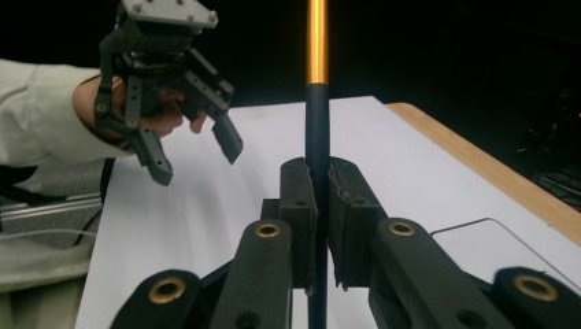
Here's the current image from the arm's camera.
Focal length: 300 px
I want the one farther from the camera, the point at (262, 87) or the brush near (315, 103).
I think the point at (262, 87).
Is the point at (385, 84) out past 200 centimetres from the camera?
No
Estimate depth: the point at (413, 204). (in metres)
That's 0.375 metres.
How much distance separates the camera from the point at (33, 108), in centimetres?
About 28.5 centimetres from the camera.
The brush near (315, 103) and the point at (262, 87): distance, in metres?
My estimate is 1.059 metres.
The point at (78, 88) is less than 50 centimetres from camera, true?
Yes
